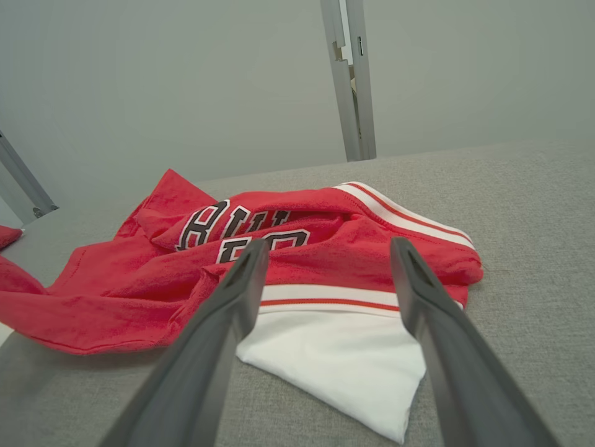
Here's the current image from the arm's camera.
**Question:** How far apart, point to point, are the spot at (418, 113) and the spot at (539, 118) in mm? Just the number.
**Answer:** 249

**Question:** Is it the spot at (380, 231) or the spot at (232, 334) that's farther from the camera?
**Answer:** spot at (380, 231)

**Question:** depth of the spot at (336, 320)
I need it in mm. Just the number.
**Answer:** 208

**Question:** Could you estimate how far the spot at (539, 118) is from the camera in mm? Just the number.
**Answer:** 596

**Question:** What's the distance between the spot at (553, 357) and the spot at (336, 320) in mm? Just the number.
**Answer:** 127

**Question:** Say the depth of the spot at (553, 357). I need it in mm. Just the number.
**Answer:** 160

